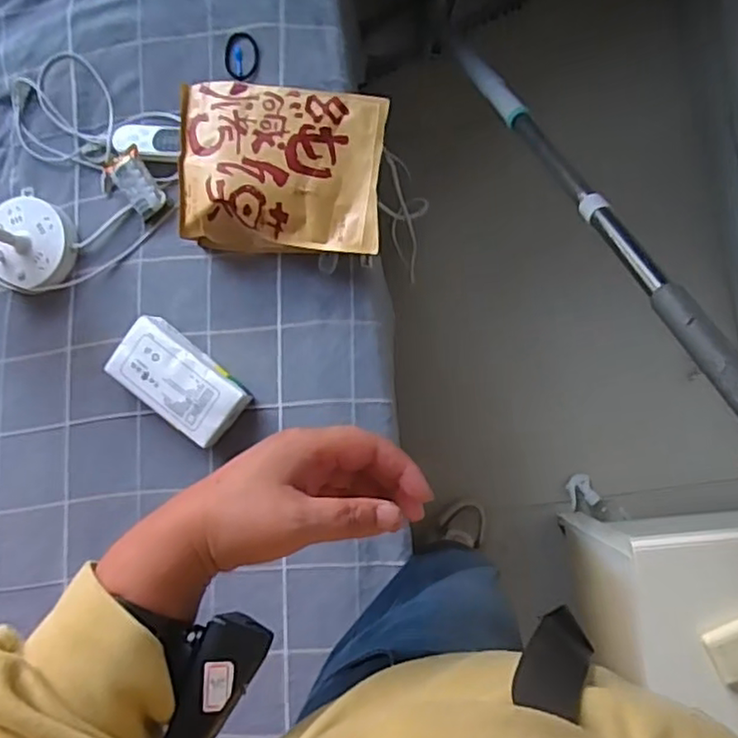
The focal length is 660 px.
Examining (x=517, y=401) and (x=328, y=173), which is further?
(x=517, y=401)

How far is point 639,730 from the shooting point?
11.66 inches

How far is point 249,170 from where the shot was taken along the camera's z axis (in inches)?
32.36

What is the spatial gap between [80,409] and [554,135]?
123.4 cm

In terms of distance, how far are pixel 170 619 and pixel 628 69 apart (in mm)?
1532

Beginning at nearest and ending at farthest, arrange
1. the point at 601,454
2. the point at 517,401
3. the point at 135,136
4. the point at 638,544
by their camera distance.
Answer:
the point at 638,544
the point at 135,136
the point at 601,454
the point at 517,401

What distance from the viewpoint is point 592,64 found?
1.482 m

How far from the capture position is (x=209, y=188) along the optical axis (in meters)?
0.827

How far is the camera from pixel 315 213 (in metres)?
0.834

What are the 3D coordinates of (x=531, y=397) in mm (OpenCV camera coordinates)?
(339, 60, 1369)

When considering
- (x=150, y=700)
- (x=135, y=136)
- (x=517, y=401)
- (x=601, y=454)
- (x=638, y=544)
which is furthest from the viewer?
(x=517, y=401)

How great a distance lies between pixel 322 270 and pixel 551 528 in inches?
27.64

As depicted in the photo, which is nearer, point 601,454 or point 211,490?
point 211,490

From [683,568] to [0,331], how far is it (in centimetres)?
97.4

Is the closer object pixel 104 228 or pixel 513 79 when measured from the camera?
pixel 104 228

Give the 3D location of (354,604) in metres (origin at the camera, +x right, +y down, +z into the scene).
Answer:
(-0.019, 0.300, 0.830)

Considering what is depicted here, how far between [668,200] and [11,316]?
1370 mm

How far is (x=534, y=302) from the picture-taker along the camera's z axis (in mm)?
1364

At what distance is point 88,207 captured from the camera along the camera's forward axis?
37.26 inches

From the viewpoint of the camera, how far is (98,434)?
0.914 m

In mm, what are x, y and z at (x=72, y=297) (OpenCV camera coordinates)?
(-426, -103, 941)

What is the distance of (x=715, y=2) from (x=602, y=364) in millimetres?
652

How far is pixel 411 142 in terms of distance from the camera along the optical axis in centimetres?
142.4
